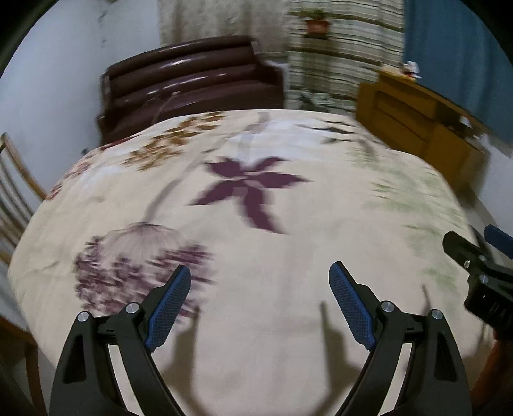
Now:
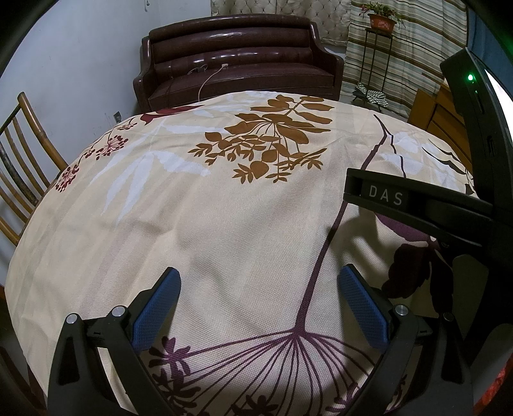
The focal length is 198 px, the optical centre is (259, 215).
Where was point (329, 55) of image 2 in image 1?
[270, 67]
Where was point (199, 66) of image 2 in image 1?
[154, 97]
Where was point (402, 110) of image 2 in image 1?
[348, 106]
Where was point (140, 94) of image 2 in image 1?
[102, 130]
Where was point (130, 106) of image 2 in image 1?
[95, 142]
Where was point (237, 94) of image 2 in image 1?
[163, 122]
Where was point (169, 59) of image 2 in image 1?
[126, 93]
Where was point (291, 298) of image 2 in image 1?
[145, 210]
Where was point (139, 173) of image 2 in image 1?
[96, 179]
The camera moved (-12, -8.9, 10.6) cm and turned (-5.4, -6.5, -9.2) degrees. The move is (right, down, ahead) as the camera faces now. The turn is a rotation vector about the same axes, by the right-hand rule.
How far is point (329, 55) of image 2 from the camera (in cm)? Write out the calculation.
In image 1: (270, 67)
Lens distortion: too large to triangulate
Depth ≈ 136.0 cm
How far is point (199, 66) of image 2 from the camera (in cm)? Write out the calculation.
In image 1: (154, 97)
Lens distortion: too large to triangulate
Depth ≈ 141.2 cm
